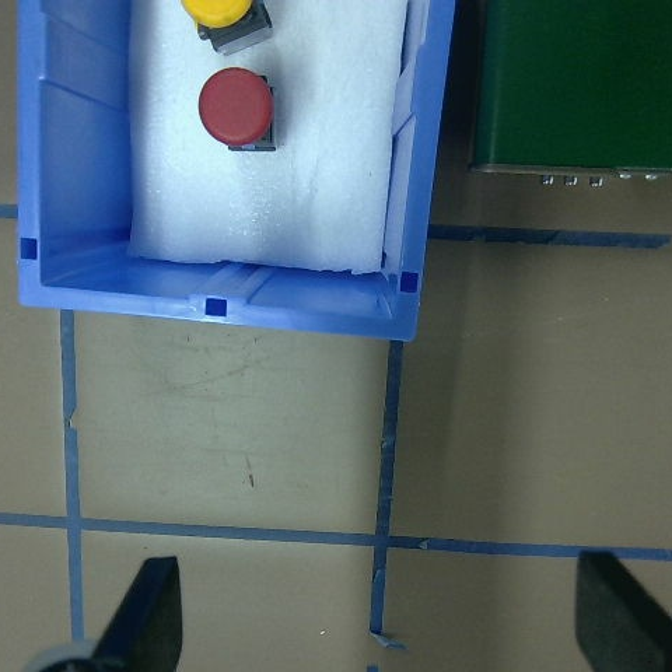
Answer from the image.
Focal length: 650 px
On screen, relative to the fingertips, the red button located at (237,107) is higher.
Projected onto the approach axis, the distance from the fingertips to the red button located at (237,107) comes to 0.19 metres.
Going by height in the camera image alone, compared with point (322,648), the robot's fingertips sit higher.
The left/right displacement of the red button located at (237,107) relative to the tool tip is 0.06 metres left.
